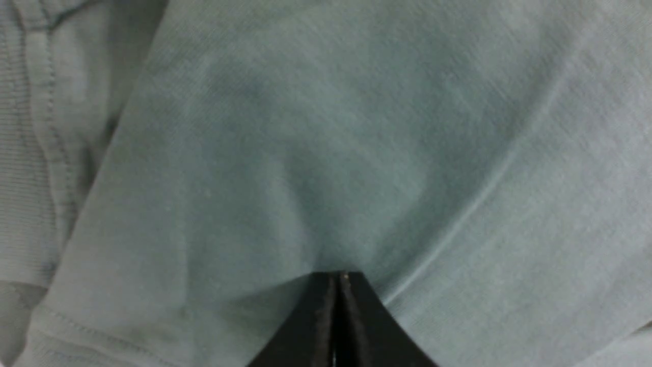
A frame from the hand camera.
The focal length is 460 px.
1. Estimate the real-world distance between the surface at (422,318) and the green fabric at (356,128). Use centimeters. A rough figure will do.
Approx. 5 cm.
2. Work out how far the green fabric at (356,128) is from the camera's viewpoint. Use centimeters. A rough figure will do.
Approx. 10 cm.
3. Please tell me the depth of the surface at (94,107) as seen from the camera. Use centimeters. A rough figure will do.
Approx. 10 cm.
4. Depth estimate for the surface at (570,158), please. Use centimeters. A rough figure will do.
Approx. 10 cm.
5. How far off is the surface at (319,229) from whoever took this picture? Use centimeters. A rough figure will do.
Approx. 11 cm.
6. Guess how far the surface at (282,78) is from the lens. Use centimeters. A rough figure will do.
Approx. 10 cm.
